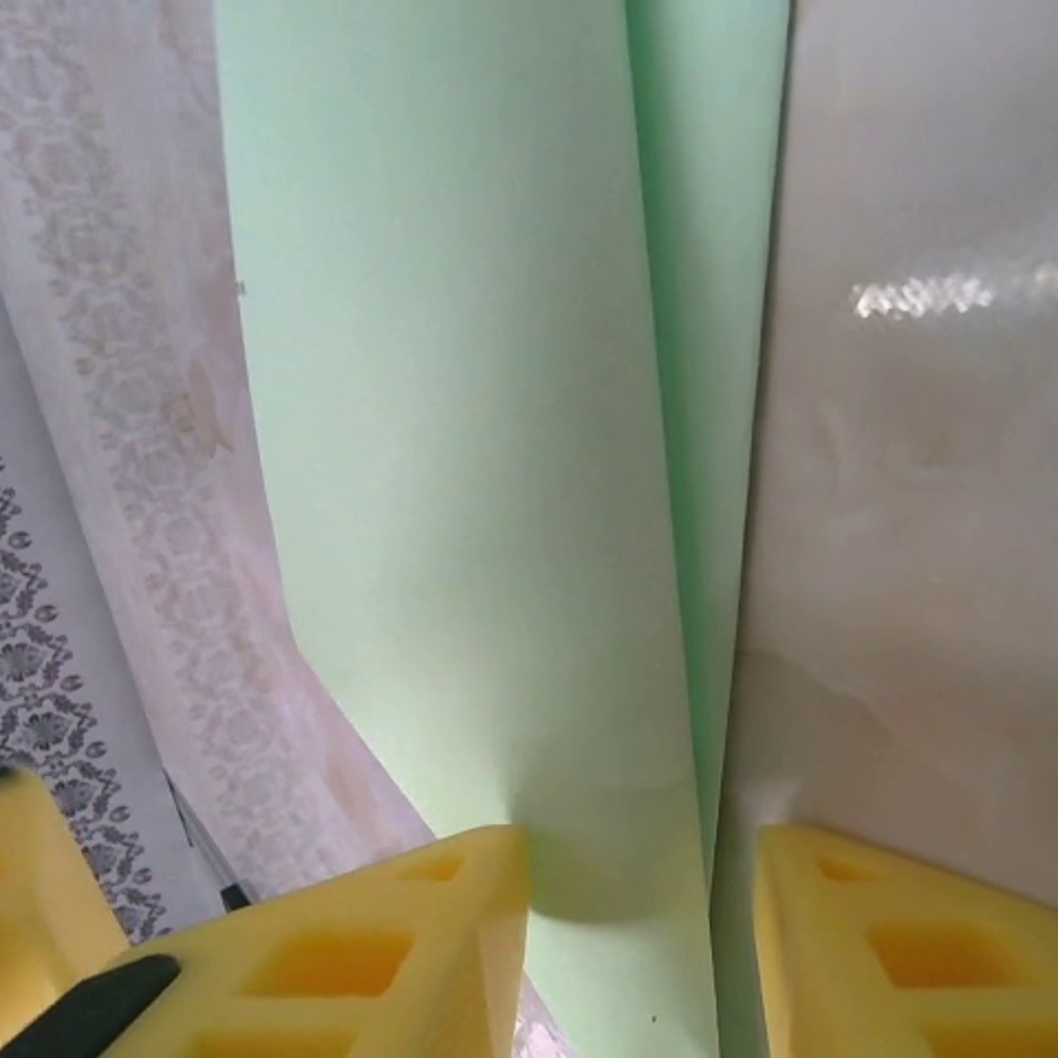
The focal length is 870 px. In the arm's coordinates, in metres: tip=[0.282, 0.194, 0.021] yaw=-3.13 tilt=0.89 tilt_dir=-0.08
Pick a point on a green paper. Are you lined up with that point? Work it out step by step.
Green paper: at (708, 60)
Going straight down, the gripper lands at: (690, 838)
Error right in the picture ≈ -0.001 m
Error up in the picture ≈ 0.078 m
Picture right, in the arm's axes = (cos(yaw), sin(yaw)) = (cos(-3.13), sin(-3.13)) = (-1.000, -0.012)
Picture up, in the arm's axes = (-sin(yaw), cos(yaw)) = (0.012, -1.000)
Move = error right × picture right + error up × picture up = -0.001 × (-1.000, -0.012) + 0.078 × (0.012, -1.000) = (0.002, -0.078) m
Target = tip + move = (0.282, 0.194) + (0.002, -0.078) = (0.284, 0.116) m
Length of the move = √(0.002² + (-0.078)²) = 0.078 m
Lined up (within 0.02 m)? 0.078 ≥ 0.02, so no
